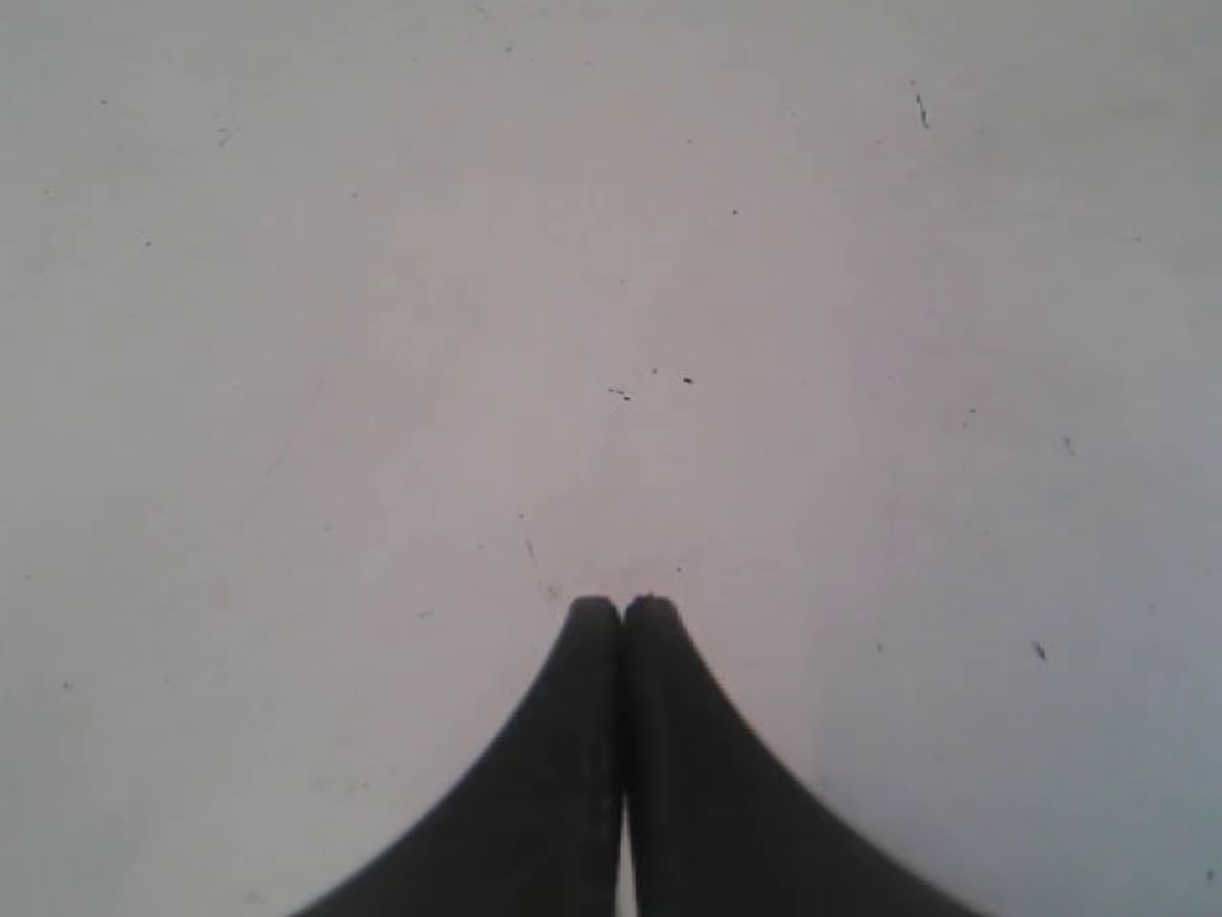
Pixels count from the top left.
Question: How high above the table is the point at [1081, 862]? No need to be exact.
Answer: 0 mm

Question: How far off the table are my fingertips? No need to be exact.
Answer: 117 mm

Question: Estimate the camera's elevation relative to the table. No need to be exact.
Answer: 226 mm

